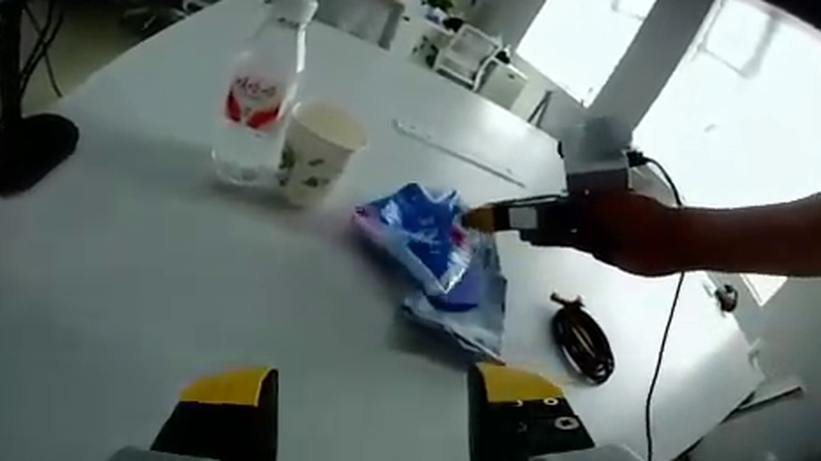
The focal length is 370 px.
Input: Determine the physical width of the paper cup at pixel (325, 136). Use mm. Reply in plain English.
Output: I'd estimate 58 mm.
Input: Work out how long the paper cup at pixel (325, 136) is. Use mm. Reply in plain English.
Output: It comes to about 91 mm.
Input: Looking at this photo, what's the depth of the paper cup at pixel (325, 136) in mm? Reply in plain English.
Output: Depth: 321 mm.
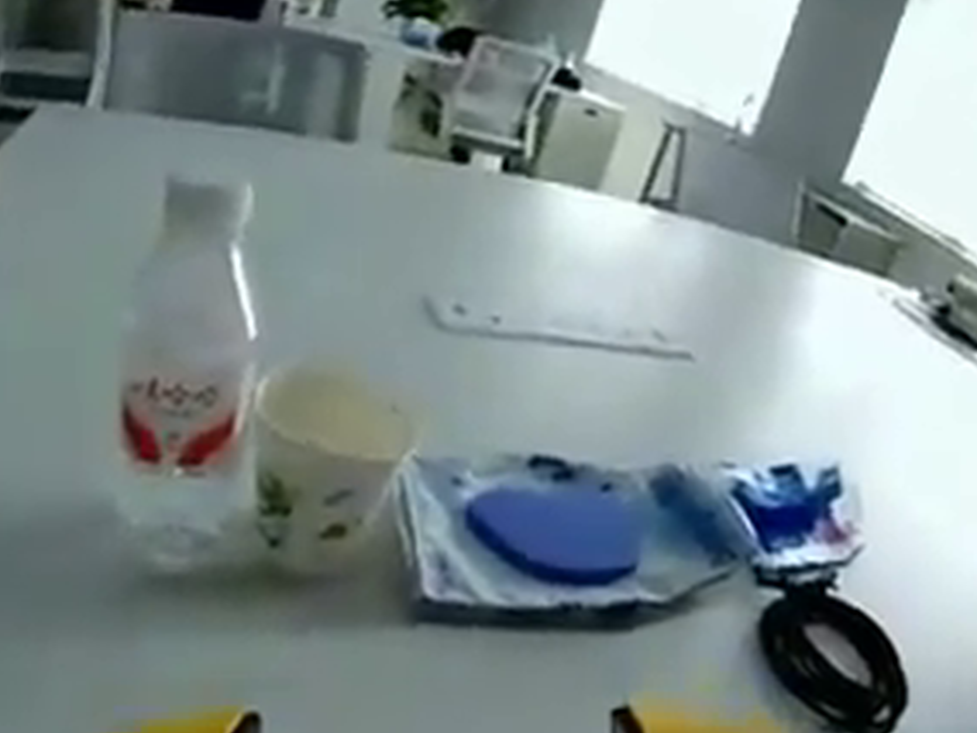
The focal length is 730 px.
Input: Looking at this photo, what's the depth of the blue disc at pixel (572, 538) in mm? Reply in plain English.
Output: Depth: 387 mm.
